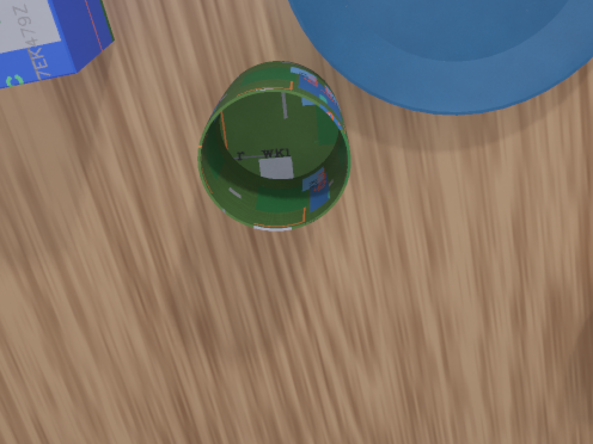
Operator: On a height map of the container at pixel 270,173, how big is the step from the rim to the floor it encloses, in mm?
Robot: 53
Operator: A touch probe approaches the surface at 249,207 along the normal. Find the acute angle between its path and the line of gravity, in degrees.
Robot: 88
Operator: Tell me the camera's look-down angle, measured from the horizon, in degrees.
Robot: 64
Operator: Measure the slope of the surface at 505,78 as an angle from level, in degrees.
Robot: 22
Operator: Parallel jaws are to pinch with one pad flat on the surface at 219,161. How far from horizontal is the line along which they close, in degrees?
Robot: 3
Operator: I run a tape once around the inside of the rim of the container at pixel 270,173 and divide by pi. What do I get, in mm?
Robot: 65
